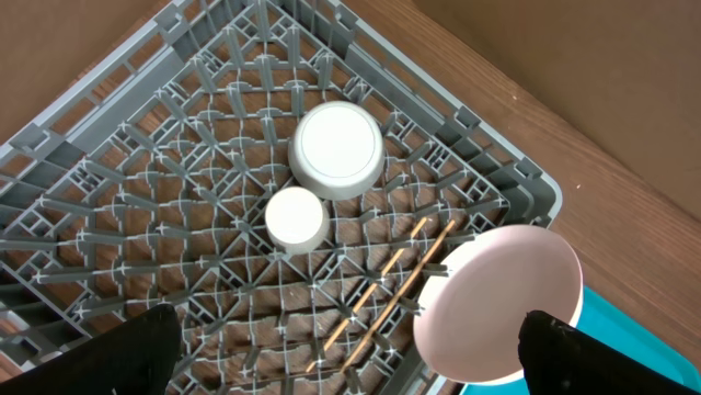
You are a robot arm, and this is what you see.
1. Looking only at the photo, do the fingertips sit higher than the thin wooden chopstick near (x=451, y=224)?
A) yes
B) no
B) no
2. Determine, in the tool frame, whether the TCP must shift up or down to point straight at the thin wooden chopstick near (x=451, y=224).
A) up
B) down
B) down
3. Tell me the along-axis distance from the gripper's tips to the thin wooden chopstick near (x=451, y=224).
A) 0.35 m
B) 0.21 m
A) 0.35 m
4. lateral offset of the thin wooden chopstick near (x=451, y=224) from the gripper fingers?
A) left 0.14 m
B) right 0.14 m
B) right 0.14 m
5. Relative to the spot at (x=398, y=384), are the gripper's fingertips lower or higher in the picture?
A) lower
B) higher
B) higher
